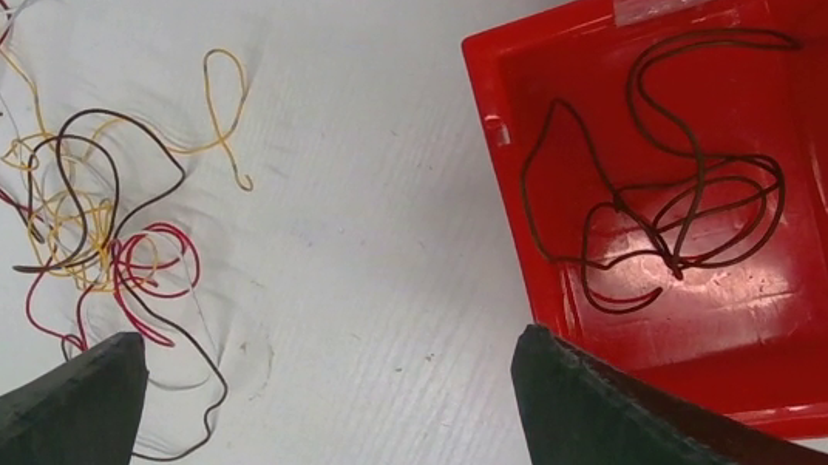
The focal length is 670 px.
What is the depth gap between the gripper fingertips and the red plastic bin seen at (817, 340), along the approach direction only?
0.062 m
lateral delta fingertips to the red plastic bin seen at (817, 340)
0.198 m to the right
